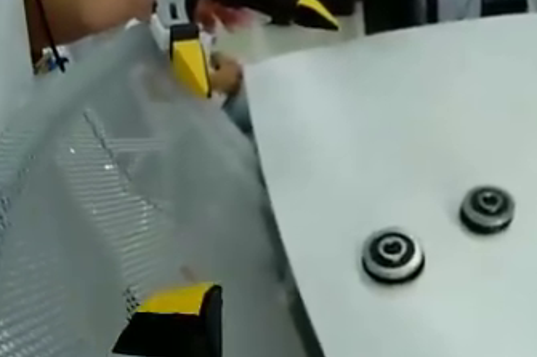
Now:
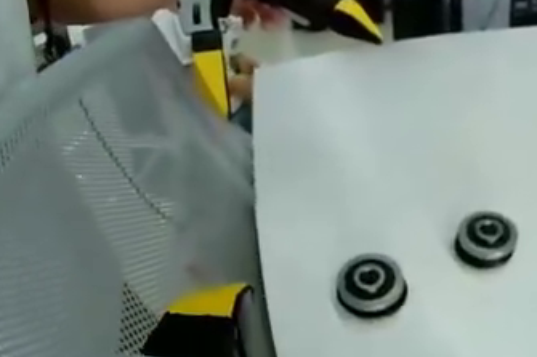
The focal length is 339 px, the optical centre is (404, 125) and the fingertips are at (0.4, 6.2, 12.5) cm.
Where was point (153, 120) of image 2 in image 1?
[141, 124]
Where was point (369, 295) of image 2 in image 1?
[393, 264]
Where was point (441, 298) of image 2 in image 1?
[452, 264]
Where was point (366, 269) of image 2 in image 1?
[389, 241]
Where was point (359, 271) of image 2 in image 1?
[383, 243]
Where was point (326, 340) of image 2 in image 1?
[357, 308]
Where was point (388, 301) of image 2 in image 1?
[410, 269]
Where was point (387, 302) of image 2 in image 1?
[409, 270]
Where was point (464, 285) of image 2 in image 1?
[471, 251]
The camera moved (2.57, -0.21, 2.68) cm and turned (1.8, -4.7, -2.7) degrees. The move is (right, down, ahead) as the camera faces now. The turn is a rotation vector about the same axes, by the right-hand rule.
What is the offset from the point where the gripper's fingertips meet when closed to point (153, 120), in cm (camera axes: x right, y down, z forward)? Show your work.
Match in image 1: (141, 124)
Lens distortion: too large to triangulate
Estimated depth ≈ 23.2 cm
Right of the camera ≈ -21.4 cm
Down from the camera ≈ -0.4 cm
Offset = (right, down, depth) - fingertips = (-21.4, -0.4, 23.2) - (0.4, 6.2, 12.5) = (-21.8, -6.6, 10.7) cm
Would closing now pinch that exact spot? no
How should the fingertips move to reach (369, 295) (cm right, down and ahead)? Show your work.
Match in image 1: (393, 264)
Lens distortion: large, but it has little effect on this depth
With the camera's turn undone = (393, 264) rotated by (-1.8, 4.7, 2.7) degrees = (414, 277)
Parallax in x = 414 - 369 = 45 px
Pixels from centre = 414 - 404 = 10 px
Depth = (focal length · move right - pixels from centre · move ahead) / parallax = (339 · 2.57 - 10 · 2.68) / 45 = (871.23 - 26.8) / 45 = 844.43 / 45 = 18.8 cm
Right of the camera ≈ -2.1 cm
Down from the camera ≈ 10.4 cm
Offset = (right, down, depth) - fingertips = (-2.1, 10.4, 18.8) - (0.4, 6.2, 12.5) = (-2.5, 4.2, 6.3) cm
Would closing now pinch that exact spot? no
